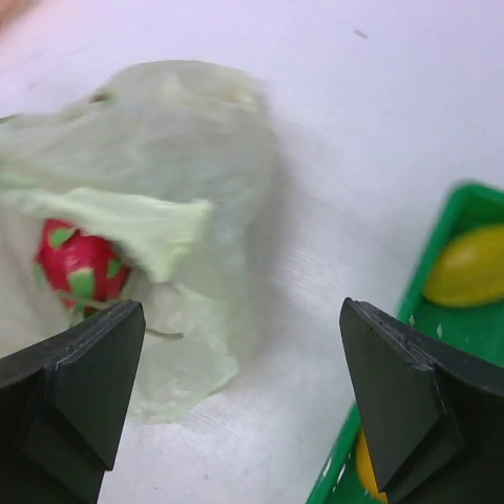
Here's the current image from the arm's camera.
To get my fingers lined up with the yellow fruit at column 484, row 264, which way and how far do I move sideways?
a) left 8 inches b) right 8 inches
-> b
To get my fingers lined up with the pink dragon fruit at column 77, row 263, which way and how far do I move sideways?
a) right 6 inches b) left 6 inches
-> b
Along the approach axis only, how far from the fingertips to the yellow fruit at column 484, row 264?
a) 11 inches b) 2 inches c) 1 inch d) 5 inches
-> d
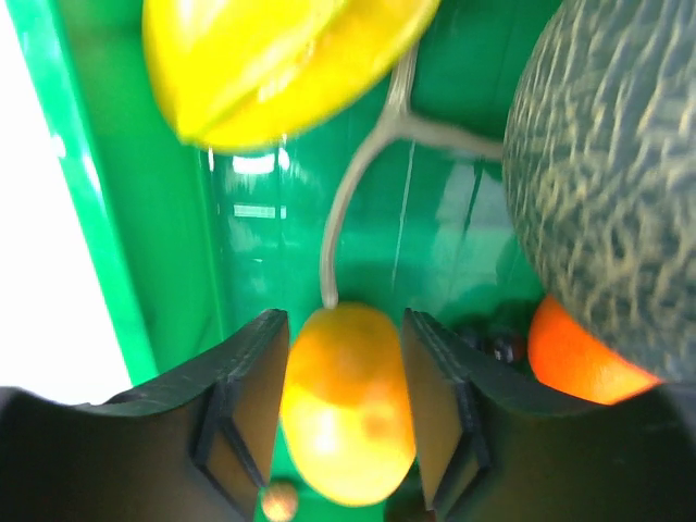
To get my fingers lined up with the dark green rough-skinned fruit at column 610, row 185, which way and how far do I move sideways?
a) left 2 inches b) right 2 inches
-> b
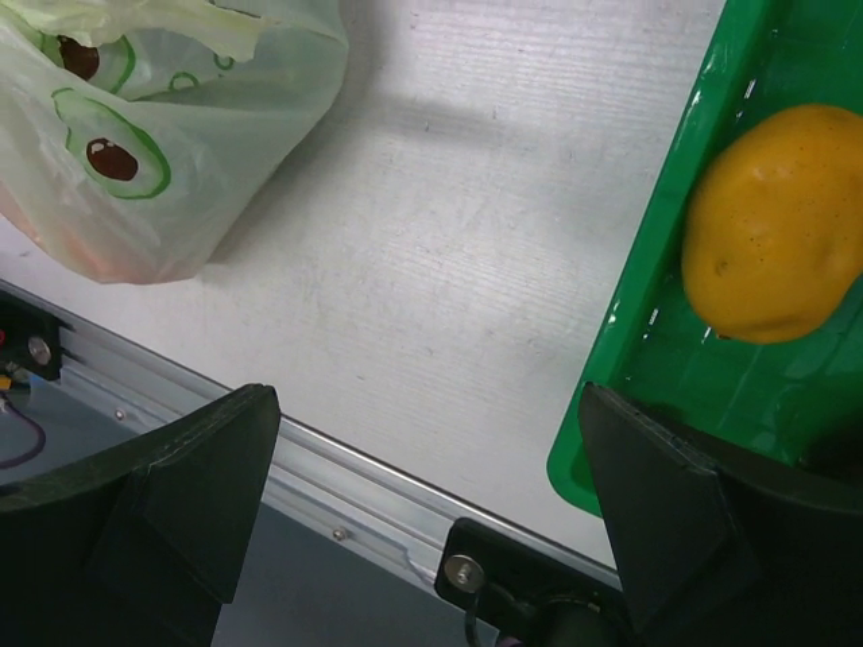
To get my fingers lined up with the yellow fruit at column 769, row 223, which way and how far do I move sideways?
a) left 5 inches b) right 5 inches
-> b
